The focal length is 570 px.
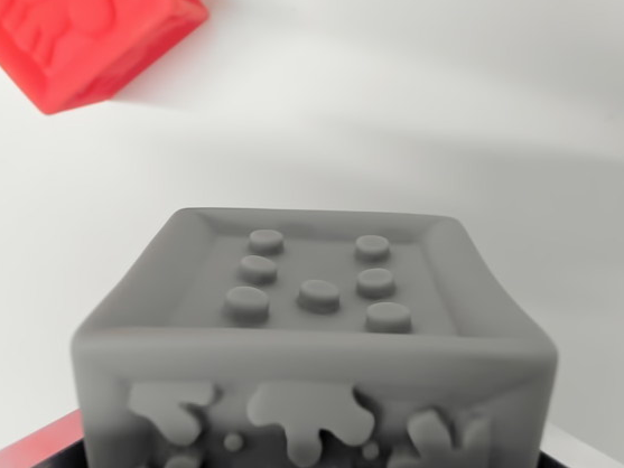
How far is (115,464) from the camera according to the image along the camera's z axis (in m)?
0.075

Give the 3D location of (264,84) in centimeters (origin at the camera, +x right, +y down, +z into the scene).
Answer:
(-1.8, -5.8, 21.5)

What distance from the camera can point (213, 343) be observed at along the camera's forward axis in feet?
0.226

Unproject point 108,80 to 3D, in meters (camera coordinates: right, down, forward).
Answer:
(-0.067, -0.051, 0.183)

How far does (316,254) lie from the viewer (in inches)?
3.81

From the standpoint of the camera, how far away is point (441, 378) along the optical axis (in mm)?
69

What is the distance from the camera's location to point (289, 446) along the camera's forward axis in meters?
0.072

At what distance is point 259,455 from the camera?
0.074 meters

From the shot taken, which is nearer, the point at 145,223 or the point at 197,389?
the point at 197,389

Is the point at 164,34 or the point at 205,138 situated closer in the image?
the point at 164,34

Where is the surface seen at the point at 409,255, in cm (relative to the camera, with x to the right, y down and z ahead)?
(1.7, 0.4, 9.8)

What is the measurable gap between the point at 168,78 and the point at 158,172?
3.7 cm

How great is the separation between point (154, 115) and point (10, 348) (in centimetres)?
12.3

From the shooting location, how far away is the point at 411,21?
0.208m

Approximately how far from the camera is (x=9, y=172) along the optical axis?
8.87 inches

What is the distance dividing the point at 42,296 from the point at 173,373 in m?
0.198

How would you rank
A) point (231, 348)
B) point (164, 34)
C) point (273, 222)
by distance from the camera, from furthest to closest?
point (164, 34), point (273, 222), point (231, 348)

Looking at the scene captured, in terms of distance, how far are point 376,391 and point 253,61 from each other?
0.169 meters

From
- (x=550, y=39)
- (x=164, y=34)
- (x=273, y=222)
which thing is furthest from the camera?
(x=550, y=39)

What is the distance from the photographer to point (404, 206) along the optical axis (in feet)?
0.748

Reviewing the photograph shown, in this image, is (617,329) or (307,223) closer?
(307,223)

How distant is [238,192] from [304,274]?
143 millimetres

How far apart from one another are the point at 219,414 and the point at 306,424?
0.011 meters
